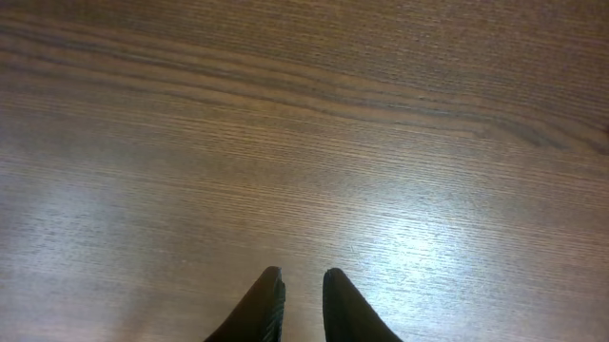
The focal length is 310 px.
How far is point [498, 101] from where the picture was taken?

About 21.7 cm from the camera.

How far is point [108, 106] from me, looking through this camera?

Estimated at 22.1 cm.

what depth is point [22, 311] at

The depth is 28.5 cm.

How far is point [127, 69] from where the picture was taken?

21.3 cm from the camera.

